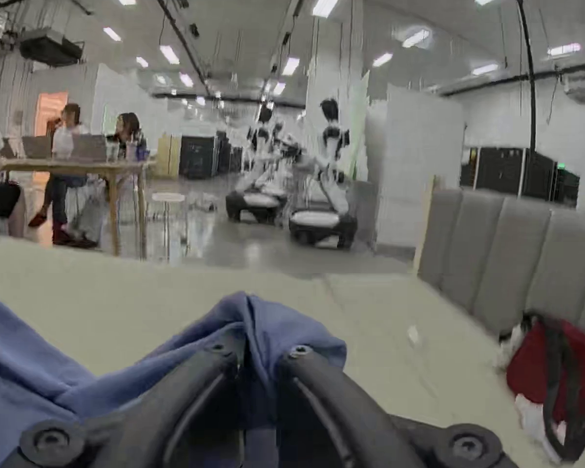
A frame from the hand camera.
[request] So how far away from us is the spot at pixel [355, 319] in this picture? Give it in meters.
[reply] Close to 0.67 meters.
[request] Which is nearer to us in this shot, the spot at pixel [356, 103] or the spot at pixel [414, 110]?
[reply] the spot at pixel [414, 110]
[request] How far are the spot at pixel [438, 142] and the spot at pixel [443, 277] from each other? Give it in meters.
[reply] Looks like 2.46 meters.
[request] Can you tell how far the spot at pixel [443, 277] is from the camera? Give it in meters.
[reply] Its depth is about 0.83 meters.
[request] How far is the spot at pixel [363, 223] from where the picture was taken? Give it in meters.
[reply] I'd say 3.38 meters.
[request] does the camera sit more than 4 meters from the spot at pixel [376, 189]
[reply] no
